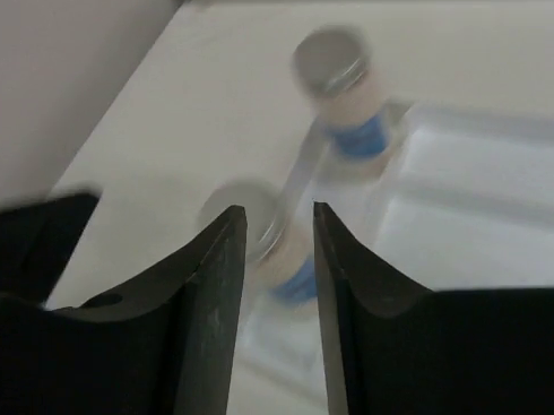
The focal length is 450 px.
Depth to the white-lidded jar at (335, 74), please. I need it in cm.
About 33 cm from the camera.

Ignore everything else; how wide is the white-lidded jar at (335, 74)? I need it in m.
roughly 0.05 m

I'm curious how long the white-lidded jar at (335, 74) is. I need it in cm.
around 12 cm

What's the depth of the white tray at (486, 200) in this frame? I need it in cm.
It's about 39 cm away.

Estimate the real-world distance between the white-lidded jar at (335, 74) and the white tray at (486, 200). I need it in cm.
approx 18 cm

